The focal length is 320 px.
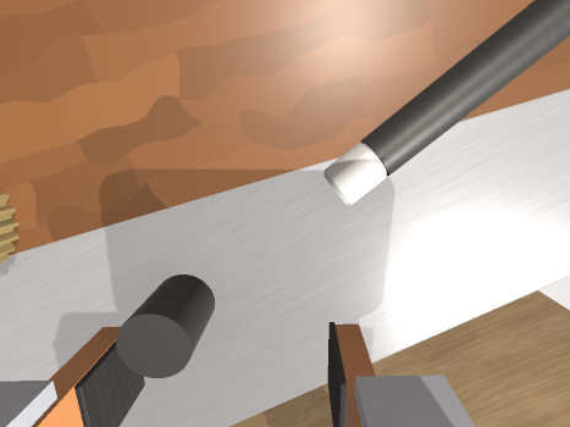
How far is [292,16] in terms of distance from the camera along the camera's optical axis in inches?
2.96

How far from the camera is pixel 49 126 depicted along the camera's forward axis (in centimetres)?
8.3

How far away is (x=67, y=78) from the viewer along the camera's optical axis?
3.17 inches

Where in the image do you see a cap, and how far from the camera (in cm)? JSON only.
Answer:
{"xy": [166, 327], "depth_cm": 7.1}

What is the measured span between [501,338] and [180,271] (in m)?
0.530

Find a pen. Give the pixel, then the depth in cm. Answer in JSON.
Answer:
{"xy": [499, 60], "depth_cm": 6.5}

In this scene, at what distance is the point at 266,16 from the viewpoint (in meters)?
0.075

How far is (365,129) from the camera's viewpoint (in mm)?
80

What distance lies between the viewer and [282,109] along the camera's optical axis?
0.261ft

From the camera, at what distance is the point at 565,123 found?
0.078m

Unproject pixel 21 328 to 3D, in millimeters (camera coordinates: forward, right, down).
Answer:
(97, -75, 34)

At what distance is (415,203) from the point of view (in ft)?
0.274

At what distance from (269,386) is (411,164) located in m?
0.077

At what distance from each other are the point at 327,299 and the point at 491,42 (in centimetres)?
7.1

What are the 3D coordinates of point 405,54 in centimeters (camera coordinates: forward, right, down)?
(7.6, 2.8, -3.6)
